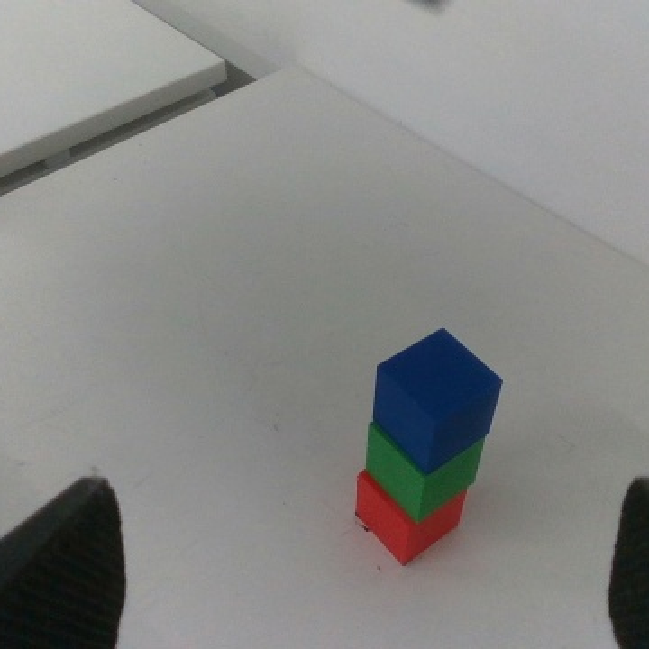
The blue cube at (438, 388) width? 6.5 cm.
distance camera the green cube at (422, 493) 46.8 cm.
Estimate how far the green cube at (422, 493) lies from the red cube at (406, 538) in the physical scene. 5.6 cm.
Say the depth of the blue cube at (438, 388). 43.3 cm.
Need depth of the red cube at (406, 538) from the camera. 50.9 cm.
